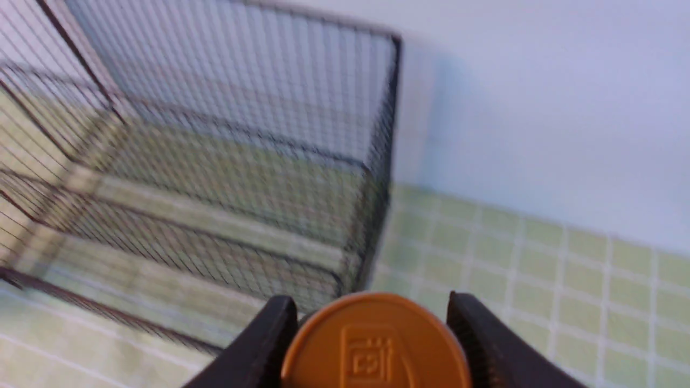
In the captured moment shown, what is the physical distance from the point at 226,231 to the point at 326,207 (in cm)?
12.0

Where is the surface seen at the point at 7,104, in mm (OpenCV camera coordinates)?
(-478, -135, 674)

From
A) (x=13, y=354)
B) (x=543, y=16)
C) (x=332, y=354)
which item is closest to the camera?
(x=332, y=354)

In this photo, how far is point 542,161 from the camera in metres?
0.493

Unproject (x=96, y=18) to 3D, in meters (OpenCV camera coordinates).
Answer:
(-0.253, -0.181, 0.481)

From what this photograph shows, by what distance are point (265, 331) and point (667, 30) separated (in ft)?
1.123

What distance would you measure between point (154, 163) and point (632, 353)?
590mm

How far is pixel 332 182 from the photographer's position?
1.943ft

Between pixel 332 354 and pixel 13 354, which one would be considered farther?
pixel 13 354

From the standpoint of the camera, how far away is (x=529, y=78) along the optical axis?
0.394 m

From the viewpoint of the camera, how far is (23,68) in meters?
0.613

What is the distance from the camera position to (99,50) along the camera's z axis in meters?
0.528

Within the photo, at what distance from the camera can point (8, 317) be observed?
0.541 m

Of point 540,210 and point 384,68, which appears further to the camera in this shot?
point 540,210

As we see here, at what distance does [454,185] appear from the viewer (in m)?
0.574

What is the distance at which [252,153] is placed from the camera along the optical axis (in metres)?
0.618

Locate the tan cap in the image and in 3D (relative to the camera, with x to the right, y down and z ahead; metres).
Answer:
[372,345], at (0.003, 0.024, 0.084)

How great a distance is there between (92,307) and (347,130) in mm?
335
